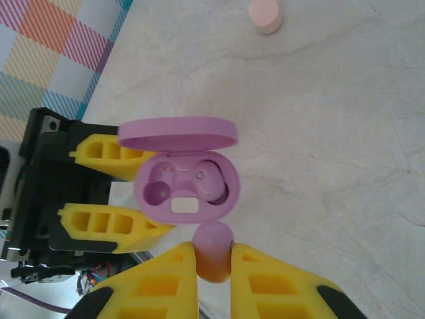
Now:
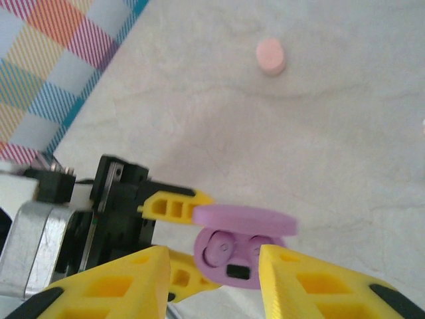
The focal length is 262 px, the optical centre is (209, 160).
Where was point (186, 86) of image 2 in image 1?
[183, 67]
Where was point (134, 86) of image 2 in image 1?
[132, 78]
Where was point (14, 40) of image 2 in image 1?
[9, 51]
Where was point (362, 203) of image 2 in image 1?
[394, 150]
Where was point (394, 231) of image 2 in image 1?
out of view
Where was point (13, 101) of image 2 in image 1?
[18, 113]
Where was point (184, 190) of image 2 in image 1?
moved
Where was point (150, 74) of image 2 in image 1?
[145, 63]
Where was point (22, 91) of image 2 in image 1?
[25, 102]
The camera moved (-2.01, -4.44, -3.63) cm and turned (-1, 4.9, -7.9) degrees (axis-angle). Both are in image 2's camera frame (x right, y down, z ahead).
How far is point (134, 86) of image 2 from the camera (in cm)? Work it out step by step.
In image 1: (132, 78)
Lens distortion: small
Without the rotation = (132, 78) rotated by (1, -4.9, 7.9) degrees = (119, 59)
Disparity in y = 59 − 86 = -27 px
Pixels from centre = 59 − 160 = -101 px
Depth = (focal length × move down − pixels from centre × move ahead) / disparity = (262 × (-4.44) − (-101) × (-3.63)) / (-27) = (-1163.28 − 366.63) / (-27) = -1529.91 / (-27) = 56.7 cm
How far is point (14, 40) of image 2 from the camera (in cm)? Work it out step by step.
In image 1: (9, 51)
Lens distortion: small
Without the rotation = (9, 51) rotated by (1, -4.9, 7.9) degrees = (-12, 7)
Disparity in y = 7 − 40 = -33 px
Pixels from centre = 7 − 160 = -153 px
Depth = (focal length × move down − pixels from centre × move ahead) / disparity = (262 × (-4.44) − (-153) × (-3.63)) / (-33) = (-1163.28 − 555.39) / (-33) = -1718.67 / (-33) = 52.1 cm
